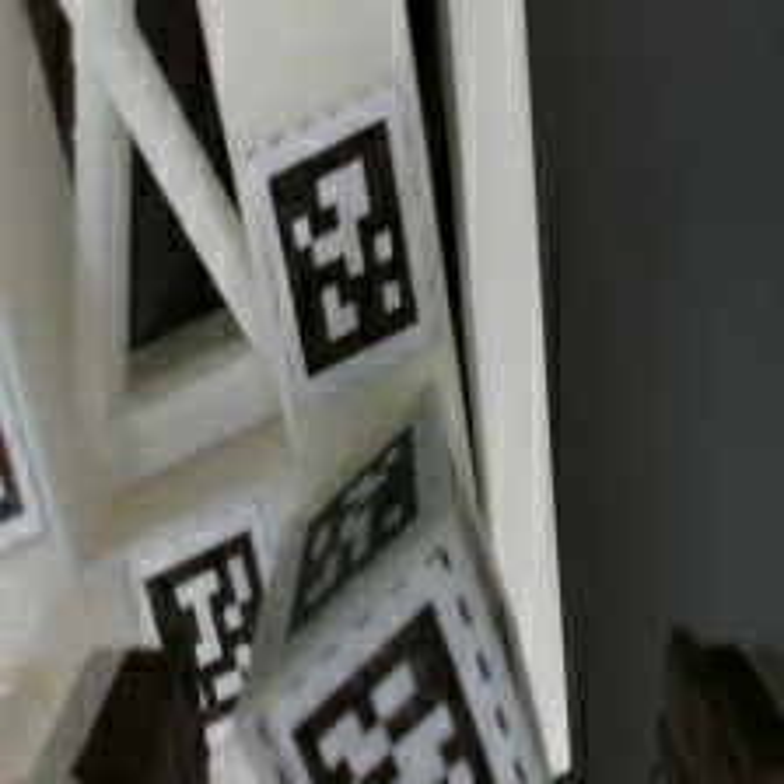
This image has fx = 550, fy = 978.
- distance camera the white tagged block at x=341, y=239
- The white tagged block at x=341, y=239 sits about 9.9 cm away.
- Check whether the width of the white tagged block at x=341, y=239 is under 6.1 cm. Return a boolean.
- true
